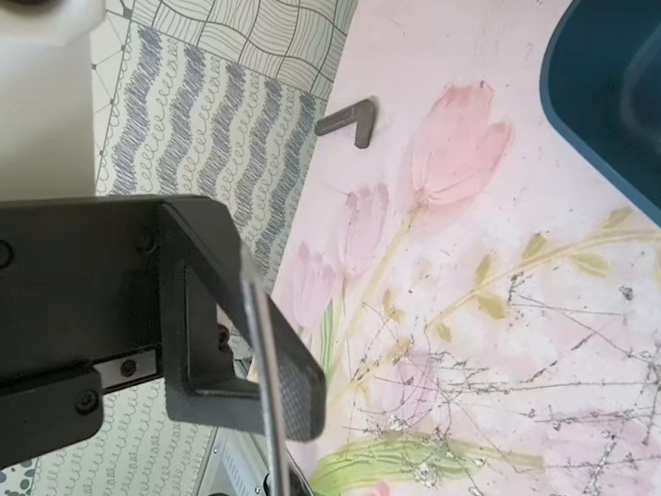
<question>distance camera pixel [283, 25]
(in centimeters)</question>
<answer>66</answer>
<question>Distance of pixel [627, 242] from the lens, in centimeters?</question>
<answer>33</answer>
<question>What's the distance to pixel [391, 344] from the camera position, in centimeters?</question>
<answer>48</answer>
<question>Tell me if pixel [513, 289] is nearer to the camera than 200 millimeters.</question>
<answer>nope</answer>
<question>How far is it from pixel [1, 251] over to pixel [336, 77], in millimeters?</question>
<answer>639</answer>
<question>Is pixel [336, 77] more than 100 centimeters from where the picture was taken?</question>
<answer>nope</answer>
